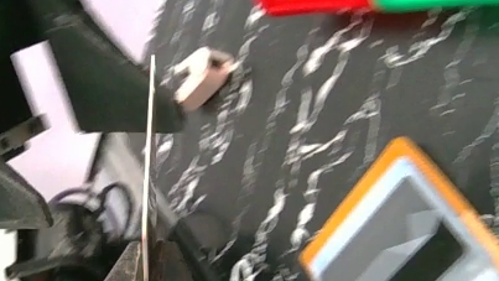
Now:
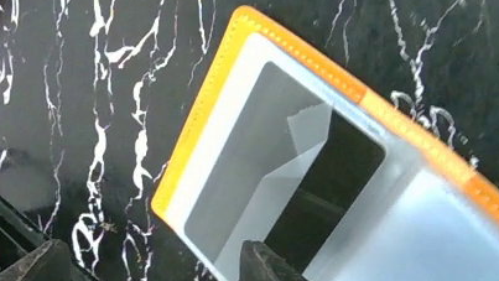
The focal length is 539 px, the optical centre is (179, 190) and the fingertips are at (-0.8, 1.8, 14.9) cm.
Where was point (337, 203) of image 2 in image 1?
[429, 276]
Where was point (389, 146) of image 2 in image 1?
[473, 248]
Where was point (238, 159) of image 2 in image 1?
[369, 236]
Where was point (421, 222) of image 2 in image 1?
out of view
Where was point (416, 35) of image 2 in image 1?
out of view
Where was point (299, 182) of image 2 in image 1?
[408, 258]
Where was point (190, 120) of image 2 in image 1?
[343, 204]
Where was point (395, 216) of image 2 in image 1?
out of view
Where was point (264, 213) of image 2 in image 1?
[377, 275]
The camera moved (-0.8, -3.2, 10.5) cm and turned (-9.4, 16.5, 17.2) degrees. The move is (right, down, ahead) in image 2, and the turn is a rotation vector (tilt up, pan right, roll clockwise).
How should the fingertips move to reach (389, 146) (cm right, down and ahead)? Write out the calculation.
Same point in image 1: (473, 248)
Lens distortion: small
Without the rotation = (473, 248) rotated by (9.4, -16.5, -17.2) degrees = (289, 100)
Shift in x = 289 − 389 = -100 px
Pixels from centre = 289 − 179 = 110 px
Depth = (focal length × move right − pixels from centre × move ahead) ÷ shift = (539 × (-0.8) − 110 × 10.5) ÷ (-100) = (-431.2 − 1155) ÷ (-100) = -1586.2 ÷ (-100) = 15.9 cm
Right of the camera = (x − centre x) × depth ÷ focal length = (389 − 179) × 15.9 ÷ 539 = 6.2 cm
Down from the camera = (y − centre y) × depth ÷ focal length = (146 − 190) × 15.9 ÷ 539 = -1.3 cm
Offset = (right, down, depth) − fingertips = (6.2, -1.3, 15.9) − (-0.8, 1.8, 14.9) = (7.0, -3.1, 1.0) cm
Between the fingers? no
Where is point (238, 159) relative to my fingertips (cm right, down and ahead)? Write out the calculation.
Same point in image 1: (369, 236)
Lens distortion: small
Without the rotation = (369, 236) rotated by (9.4, -16.5, -17.2) degrees = (201, 115)
Shift in y = 115 − 159 = -44 px
Pixels from centre = 115 − 190 = -75 px
Depth = (focal length × move down − pixels from centre × move ahead) ÷ shift = (539 × (-3.2) − (-75) × 10.5) ÷ (-44) = (-1724.8 − (-787.5)) ÷ (-44) = -937.3 ÷ (-44) = 21.3 cm
Right of the camera = (x − centre x) × depth ÷ focal length = (238 − 179) × 21.3 ÷ 539 = 2.3 cm
Down from the camera = (y − centre y) × depth ÷ focal length = (159 − 190) × 21.3 ÷ 539 = -1.2 cm
Offset = (right, down, depth) − fingertips = (2.3, -1.2, 21.3) − (-0.8, 1.8, 14.9) = (3.1, -3.0, 6.4) cm
Between the fingers? no
